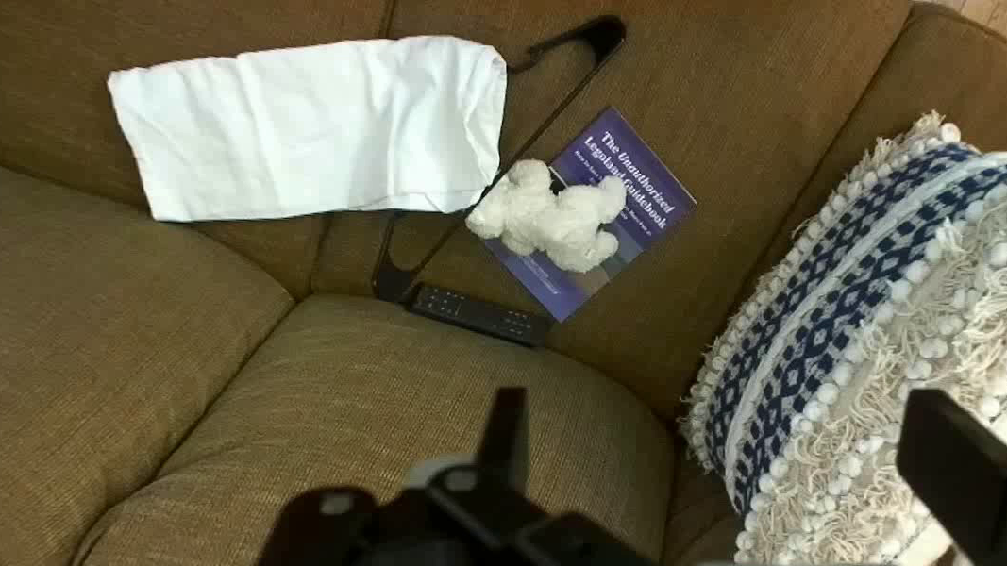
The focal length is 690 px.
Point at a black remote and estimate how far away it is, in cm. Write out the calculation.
Location: (519, 326)
Opposite edges: (414, 296), (544, 334)
Apparent size = √((544 - 414)² + (334 - 296)²) = 135 px
Actual size ≈ 17.9 cm
Depth = focal length × actual size / apparent size = 690 × 17.9 / 135 = 91.5 cm
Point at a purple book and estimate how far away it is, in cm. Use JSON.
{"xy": [607, 152], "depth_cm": 82.4}
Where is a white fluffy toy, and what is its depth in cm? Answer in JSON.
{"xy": [548, 223], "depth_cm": 79.7}
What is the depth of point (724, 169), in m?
0.827
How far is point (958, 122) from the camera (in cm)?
81.1
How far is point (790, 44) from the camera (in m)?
0.773
